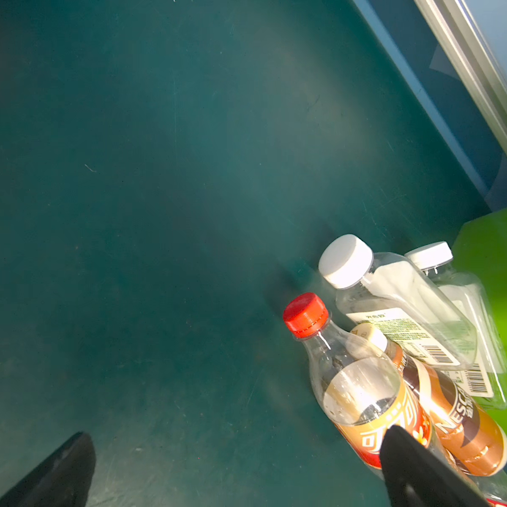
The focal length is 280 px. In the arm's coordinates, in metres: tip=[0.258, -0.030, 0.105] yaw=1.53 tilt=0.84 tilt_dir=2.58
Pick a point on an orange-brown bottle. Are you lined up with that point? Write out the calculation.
Orange-brown bottle: pixel (472, 437)
Where the gripper would land if lowered straight down: (155, 397)
Offset right in the picture ≈ 0.246 m
Offset up in the picture ≈ -0.040 m
Picture right, in the arm's axes = (cos(yaw), sin(yaw)) = (cos(1.53), sin(1.53)) = (0.041, 0.999)
Picture up, in the arm's axes = (-sin(yaw), cos(yaw)) = (-0.999, 0.041)
Move = offset right × picture right + offset up × picture up = 0.246 × (0.041, 0.999) + (-0.040) × (-0.999, 0.041) = (0.050, 0.244) m
Target = tip + move = (0.258, -0.030) + (0.050, 0.244) = (0.308, 0.214) m
Distance to move = √(0.050² + 0.244²) = 0.249 m
Lined up (within 0.02 m)? 0.249 ≥ 0.02, so no
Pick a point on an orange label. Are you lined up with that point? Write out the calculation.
Orange label: pixel (405, 414)
Where the gripper would land if lowered straight down: (155, 397)
Offset right in the picture ≈ 0.152 m
Offset up in the picture ≈ -0.014 m
Picture right, in the arm's axes = (cos(yaw), sin(yaw)) = (cos(1.53), sin(1.53)) = (0.041, 0.999)
Picture up, in the arm's axes = (-sin(yaw), cos(yaw)) = (-0.999, 0.041)
Move = offset right × picture right + offset up × picture up = 0.152 × (0.041, 0.999) + (-0.014) × (-0.999, 0.041) = (0.020, 0.151) m
Target = tip + move = (0.258, -0.030) + (0.020, 0.151) = (0.278, 0.121) m
Distance to move = √(0.020² + 0.151²) = 0.152 m
Lined up (within 0.02 m)? 0.152 ≥ 0.02, so no
